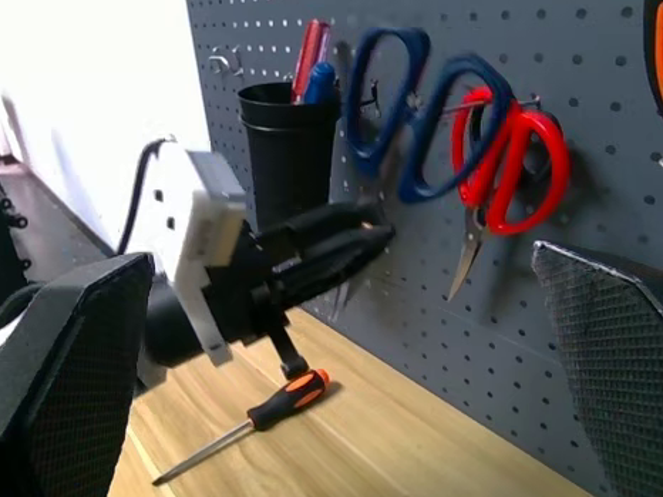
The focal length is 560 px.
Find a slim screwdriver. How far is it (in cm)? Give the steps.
Location: (309, 388)
Opposite edges: (152, 482), (327, 376)
Apparent size = sqrt((327 - 152)^2 + (482 - 376)^2) = 205 px
True size: about 18.2 cm
Distance = focal length * true size / apparent size = 560 * 18.2 / 205 = 49.7 cm
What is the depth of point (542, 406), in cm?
44.4
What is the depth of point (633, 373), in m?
0.075
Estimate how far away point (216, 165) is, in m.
0.250
